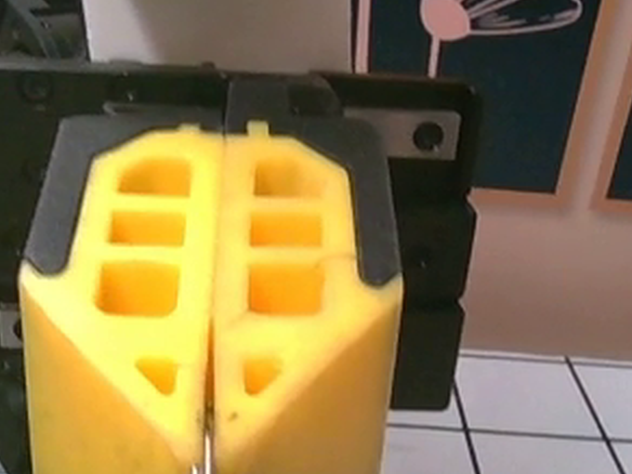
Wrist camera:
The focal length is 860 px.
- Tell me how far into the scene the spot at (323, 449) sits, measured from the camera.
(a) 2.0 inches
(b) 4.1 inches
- b
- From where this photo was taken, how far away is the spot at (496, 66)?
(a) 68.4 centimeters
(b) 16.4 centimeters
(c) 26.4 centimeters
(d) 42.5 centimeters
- a
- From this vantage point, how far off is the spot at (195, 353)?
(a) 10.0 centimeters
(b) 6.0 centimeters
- a
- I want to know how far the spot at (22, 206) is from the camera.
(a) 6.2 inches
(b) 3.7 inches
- a
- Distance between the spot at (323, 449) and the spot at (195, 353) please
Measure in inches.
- 0.8 inches.
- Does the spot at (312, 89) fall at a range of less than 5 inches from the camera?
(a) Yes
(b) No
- b
